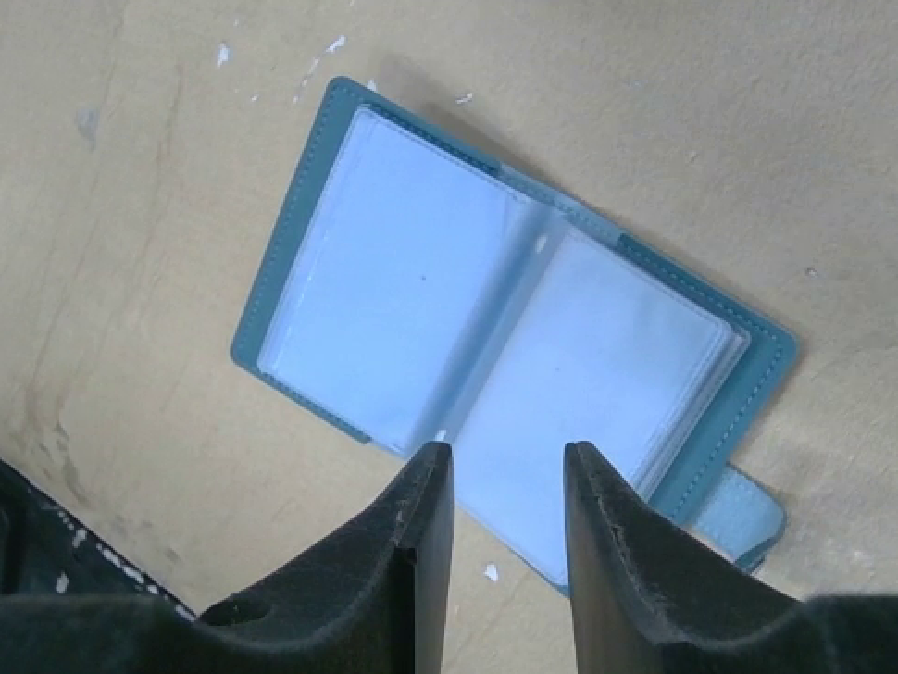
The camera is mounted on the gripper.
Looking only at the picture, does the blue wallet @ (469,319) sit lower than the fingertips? No.
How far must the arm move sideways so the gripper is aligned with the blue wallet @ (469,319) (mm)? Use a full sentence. The arm's lateral step to align the jaws with the blue wallet @ (469,319) is 12 mm left.
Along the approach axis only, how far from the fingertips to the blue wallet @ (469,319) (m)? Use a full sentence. The blue wallet @ (469,319) lies ahead of the gripper tips, along the gripper axis, by 0.084 m.
